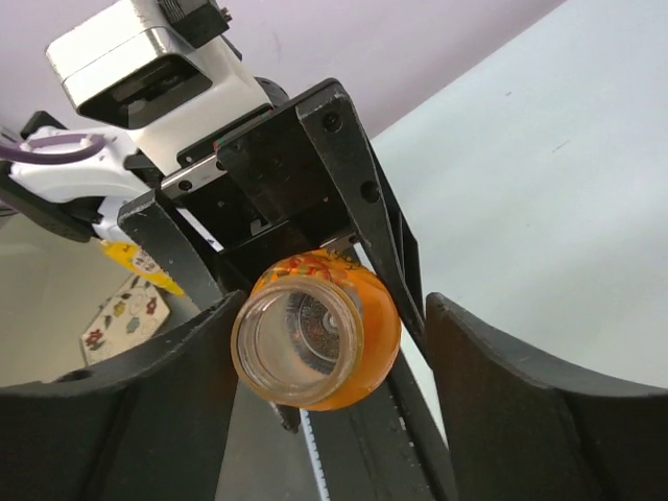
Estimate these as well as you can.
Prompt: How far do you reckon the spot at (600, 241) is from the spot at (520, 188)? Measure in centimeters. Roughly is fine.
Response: 12 cm

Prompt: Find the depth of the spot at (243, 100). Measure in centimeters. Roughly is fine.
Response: 18 cm

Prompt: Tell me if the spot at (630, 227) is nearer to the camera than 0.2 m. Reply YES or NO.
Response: NO

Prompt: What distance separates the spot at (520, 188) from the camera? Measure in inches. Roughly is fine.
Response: 21 in

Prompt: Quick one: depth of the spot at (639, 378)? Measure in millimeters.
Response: 381 mm

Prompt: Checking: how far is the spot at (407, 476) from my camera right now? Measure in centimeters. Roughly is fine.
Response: 44 cm

